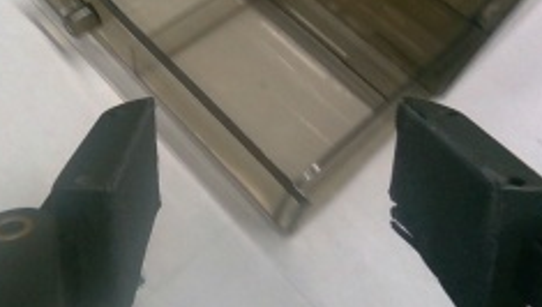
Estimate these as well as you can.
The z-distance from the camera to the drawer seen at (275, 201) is one hundred fifty-six millimetres.
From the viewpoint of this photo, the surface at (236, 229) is one hundred sixty-two millimetres away.
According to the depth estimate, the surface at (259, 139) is one hundred seventy-seven millimetres from the camera.
